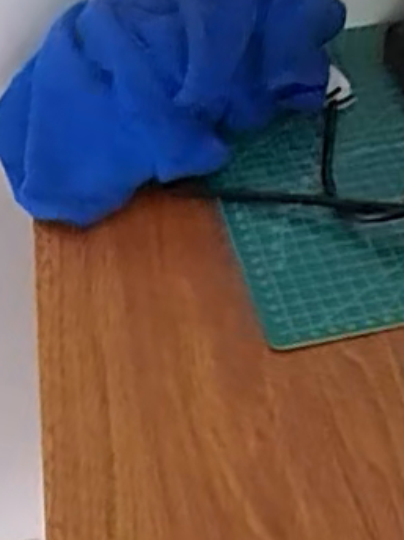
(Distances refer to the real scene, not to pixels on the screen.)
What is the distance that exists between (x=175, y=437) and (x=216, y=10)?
0.936 ft

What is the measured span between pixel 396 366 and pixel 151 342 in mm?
130

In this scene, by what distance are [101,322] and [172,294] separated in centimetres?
4.4

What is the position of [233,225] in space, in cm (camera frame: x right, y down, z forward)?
(1.9, -2.7, 55.0)

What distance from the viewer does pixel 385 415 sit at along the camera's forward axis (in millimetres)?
430

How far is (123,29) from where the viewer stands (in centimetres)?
56.4

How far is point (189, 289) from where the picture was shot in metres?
0.517

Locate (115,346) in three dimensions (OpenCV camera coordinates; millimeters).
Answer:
(-46, 41, 487)

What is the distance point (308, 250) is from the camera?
522 millimetres

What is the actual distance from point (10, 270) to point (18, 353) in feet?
0.245

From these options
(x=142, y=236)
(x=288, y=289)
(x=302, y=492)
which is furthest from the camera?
(x=142, y=236)

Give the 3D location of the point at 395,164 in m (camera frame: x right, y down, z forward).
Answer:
(0.124, -0.068, 0.583)

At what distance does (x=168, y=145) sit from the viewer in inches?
23.13

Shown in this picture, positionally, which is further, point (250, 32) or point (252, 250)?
point (250, 32)

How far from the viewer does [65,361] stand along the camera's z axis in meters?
0.479

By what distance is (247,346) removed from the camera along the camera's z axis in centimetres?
47.9

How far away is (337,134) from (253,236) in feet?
0.371

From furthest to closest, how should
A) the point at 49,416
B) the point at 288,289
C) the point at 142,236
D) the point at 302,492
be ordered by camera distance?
the point at 142,236 → the point at 288,289 → the point at 49,416 → the point at 302,492

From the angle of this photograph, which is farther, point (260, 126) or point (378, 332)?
point (260, 126)

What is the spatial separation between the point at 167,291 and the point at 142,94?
5.30 inches

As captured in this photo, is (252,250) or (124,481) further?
(252,250)

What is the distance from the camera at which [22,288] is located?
2.692 feet

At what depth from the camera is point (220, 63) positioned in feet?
1.917
